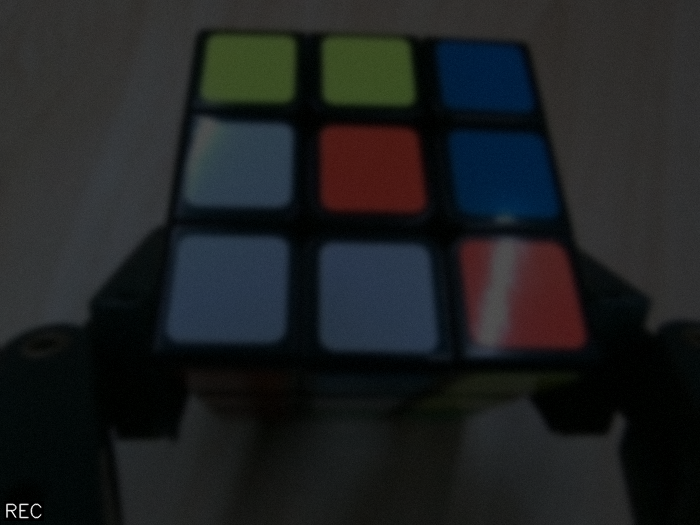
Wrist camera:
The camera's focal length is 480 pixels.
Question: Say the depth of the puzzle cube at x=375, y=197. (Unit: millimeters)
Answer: 71 mm or so.

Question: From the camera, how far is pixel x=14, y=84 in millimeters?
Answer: Roughly 140 mm.

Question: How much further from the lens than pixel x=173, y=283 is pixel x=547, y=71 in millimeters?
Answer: Just about 96 mm.

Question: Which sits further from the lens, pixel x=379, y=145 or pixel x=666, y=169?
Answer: Pixel x=666, y=169, I'd say.

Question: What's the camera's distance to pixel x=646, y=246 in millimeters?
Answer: 134 mm or so.

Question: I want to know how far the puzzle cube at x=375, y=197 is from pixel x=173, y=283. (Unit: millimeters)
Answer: 31 mm or so.

